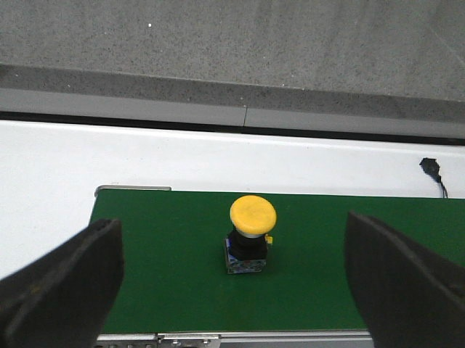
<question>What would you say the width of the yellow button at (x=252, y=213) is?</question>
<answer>3.4 cm</answer>
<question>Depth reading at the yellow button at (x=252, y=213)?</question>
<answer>26.5 cm</answer>
